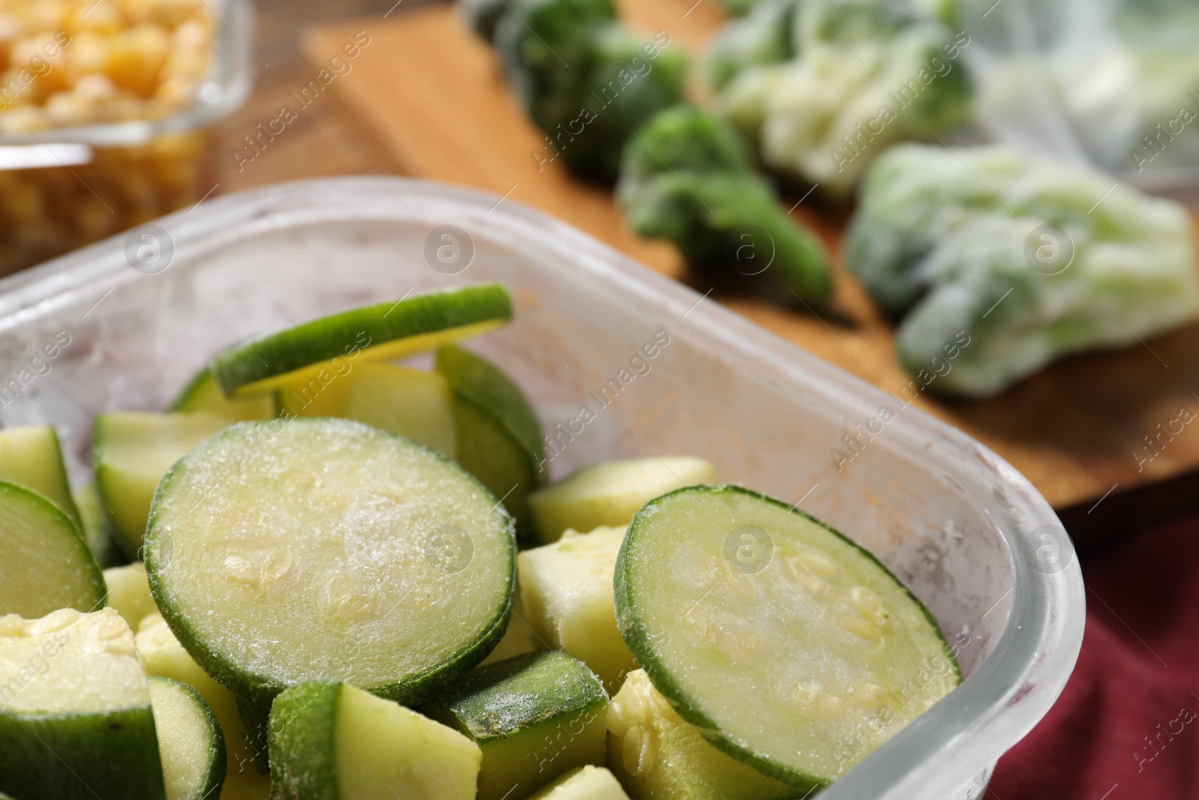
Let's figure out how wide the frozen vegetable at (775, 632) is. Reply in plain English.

Roughly 3.7 centimeters.

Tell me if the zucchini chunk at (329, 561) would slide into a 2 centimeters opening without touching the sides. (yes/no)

No.

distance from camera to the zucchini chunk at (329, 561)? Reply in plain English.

19.2 centimeters.

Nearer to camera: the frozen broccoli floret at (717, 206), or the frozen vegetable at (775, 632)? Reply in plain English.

The frozen vegetable, I think.

